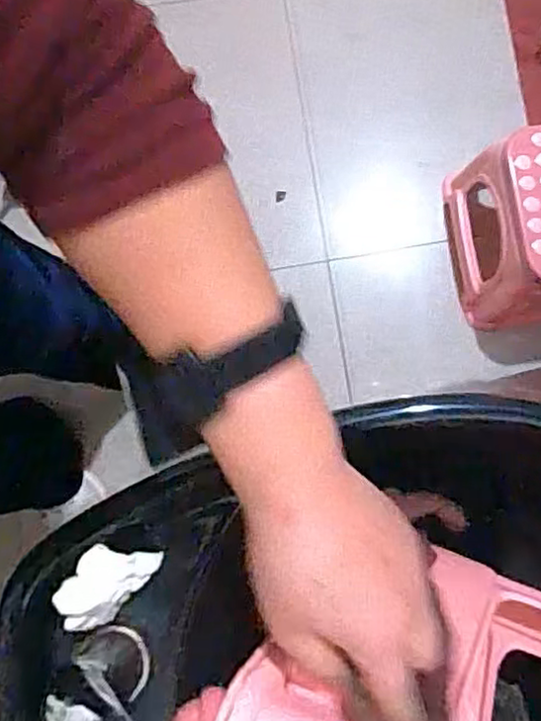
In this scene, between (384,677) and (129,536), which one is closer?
(384,677)

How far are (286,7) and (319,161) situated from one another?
344mm

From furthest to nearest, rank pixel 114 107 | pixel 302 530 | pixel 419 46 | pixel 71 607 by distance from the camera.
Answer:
1. pixel 419 46
2. pixel 71 607
3. pixel 302 530
4. pixel 114 107

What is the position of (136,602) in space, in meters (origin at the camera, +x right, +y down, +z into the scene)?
(-0.087, 0.157, 0.515)

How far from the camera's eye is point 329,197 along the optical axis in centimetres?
127.6

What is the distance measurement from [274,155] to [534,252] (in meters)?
0.603

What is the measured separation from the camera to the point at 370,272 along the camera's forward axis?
1.261 m

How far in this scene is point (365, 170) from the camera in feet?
4.183

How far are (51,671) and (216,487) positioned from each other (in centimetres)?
13.7

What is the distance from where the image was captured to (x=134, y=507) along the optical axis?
0.493m

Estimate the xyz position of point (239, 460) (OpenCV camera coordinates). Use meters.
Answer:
(-0.011, 0.039, 0.305)

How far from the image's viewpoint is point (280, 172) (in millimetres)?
1287

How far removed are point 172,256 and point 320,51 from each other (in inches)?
49.06

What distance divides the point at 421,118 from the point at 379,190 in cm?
20.0

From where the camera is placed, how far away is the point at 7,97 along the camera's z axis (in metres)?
0.261

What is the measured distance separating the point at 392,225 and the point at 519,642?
0.849 meters

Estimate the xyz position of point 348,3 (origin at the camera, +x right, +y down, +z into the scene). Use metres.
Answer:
(0.173, -0.809, 1.308)

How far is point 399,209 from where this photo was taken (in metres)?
1.253

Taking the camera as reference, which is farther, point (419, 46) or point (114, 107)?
point (419, 46)

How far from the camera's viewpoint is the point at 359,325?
1293 millimetres

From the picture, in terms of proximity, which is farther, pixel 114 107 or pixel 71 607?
pixel 71 607

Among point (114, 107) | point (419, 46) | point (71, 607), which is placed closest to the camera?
point (114, 107)

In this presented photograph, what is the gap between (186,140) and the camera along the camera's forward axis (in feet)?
0.940
